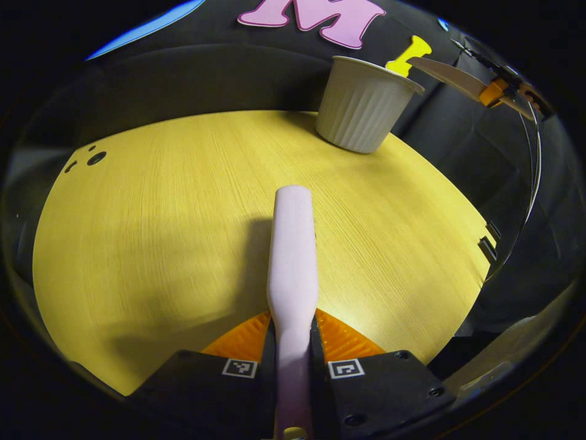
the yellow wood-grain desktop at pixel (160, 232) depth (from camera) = 15.8 cm
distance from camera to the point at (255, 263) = 16.5 cm
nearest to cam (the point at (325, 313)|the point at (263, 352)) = The point at (263, 352)
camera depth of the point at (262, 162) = 23.8 cm
